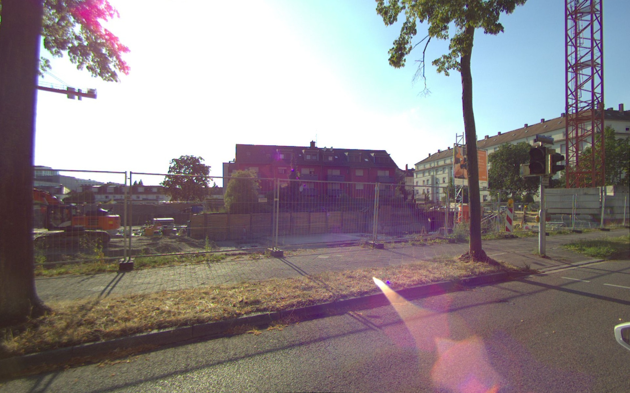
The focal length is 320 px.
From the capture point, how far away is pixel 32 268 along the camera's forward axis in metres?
21.0

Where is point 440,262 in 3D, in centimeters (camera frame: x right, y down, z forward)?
(279, 138, 731)

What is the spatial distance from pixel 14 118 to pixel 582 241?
14.7m

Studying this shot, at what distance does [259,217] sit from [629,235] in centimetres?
3794

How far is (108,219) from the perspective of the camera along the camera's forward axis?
26844 millimetres

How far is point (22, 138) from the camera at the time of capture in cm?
366

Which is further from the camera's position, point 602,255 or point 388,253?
point 602,255

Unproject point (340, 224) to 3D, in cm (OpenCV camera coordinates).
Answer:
(363, 391, 5145)

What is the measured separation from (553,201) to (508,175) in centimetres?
1923

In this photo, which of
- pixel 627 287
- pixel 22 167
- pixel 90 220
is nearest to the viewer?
pixel 22 167

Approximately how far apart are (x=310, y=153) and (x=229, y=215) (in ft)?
89.8

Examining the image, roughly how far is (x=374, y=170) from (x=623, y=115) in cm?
4655

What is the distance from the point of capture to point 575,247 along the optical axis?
1050 cm

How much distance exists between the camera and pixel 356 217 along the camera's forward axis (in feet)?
174

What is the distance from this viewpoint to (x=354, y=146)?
7454 cm

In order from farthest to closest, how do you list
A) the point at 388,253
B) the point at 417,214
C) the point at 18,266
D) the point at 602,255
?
the point at 417,214 → the point at 18,266 → the point at 602,255 → the point at 388,253

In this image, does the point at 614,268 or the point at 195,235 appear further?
the point at 195,235

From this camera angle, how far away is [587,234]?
13.5 meters

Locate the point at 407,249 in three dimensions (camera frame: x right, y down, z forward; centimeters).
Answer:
(261, 142, 938)

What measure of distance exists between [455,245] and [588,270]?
3.42m

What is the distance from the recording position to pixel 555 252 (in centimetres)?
952

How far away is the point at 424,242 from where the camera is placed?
427 inches

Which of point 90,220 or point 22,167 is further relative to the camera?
point 90,220
